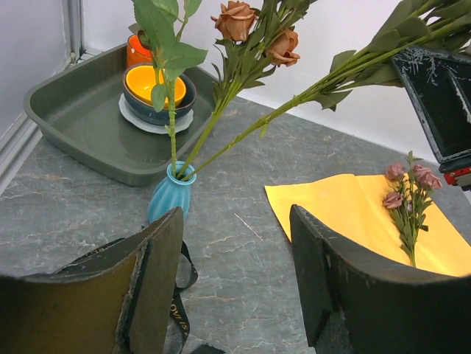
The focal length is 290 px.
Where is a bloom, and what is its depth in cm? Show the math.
Pixel: (236, 20)
Edges: (220, 14), (250, 27)
Apparent size = sqrt((250 - 220)^2 + (27 - 14)^2) = 33 px
Actual size: about 3.4 cm
Distance = focal length * actual size / apparent size = 290 * 3.4 / 33 = 29.9 cm
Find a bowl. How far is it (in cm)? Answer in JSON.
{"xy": [140, 77], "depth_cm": 55.9}
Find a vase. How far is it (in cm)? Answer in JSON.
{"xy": [172, 193], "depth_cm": 38.2}
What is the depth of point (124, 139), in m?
0.534
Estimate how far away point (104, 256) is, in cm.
8.6
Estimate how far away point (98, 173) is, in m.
0.474
